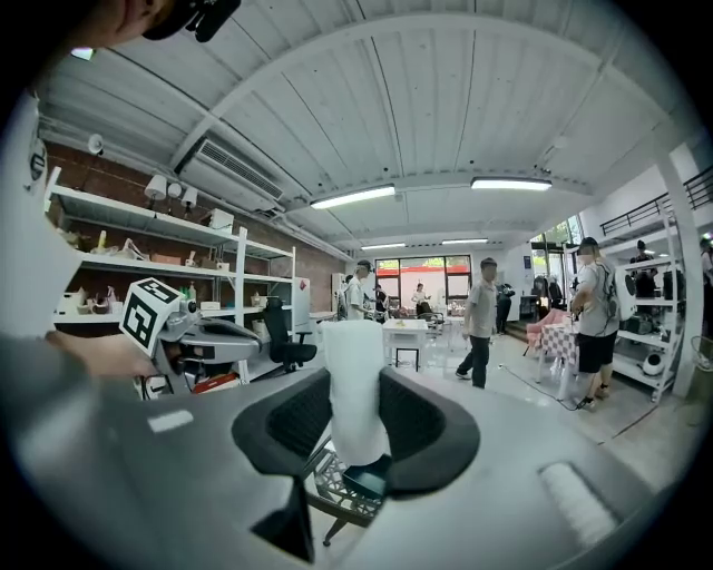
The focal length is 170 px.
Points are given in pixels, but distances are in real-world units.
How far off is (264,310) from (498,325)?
5.672 metres

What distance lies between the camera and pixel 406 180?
209.4cm

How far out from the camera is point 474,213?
296.7 cm

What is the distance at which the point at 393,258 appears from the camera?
17.133 feet

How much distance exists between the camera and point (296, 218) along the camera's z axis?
131.97 inches

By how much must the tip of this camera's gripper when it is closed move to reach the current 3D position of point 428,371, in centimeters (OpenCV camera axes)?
(113.2, 130.5, 224.4)

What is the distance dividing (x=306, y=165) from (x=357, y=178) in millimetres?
732

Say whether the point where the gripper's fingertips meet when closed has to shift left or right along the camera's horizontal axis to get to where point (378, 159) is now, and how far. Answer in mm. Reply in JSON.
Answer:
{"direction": "right", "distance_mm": 278}

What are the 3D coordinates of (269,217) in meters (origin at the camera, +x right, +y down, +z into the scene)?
(-1.515, -1.166, 2.606)

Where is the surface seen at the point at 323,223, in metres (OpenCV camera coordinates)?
(-0.753, -1.411, 3.669)

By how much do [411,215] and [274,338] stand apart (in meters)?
3.353

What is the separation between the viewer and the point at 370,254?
17.477 feet

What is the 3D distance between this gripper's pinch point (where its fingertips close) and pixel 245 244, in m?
2.141

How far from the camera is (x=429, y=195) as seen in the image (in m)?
2.534

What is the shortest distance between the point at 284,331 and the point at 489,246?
19.708 ft

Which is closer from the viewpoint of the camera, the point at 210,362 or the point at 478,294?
the point at 210,362

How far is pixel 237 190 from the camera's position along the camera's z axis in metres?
1.729

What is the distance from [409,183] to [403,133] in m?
0.754

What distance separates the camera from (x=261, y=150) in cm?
150.4

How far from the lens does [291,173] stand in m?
1.992

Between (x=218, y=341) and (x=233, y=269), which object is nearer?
(x=218, y=341)

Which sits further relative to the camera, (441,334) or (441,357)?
(441,334)

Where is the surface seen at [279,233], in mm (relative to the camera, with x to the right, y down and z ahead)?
(-1518, -1014, 3046)

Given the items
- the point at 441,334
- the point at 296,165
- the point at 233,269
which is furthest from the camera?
the point at 441,334

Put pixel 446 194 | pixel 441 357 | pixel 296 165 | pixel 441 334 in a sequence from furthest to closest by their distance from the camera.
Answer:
1. pixel 441 334
2. pixel 441 357
3. pixel 446 194
4. pixel 296 165

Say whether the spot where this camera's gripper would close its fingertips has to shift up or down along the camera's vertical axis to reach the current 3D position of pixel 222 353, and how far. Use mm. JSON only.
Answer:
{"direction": "down", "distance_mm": 34}

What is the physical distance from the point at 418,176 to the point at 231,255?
290.4 cm
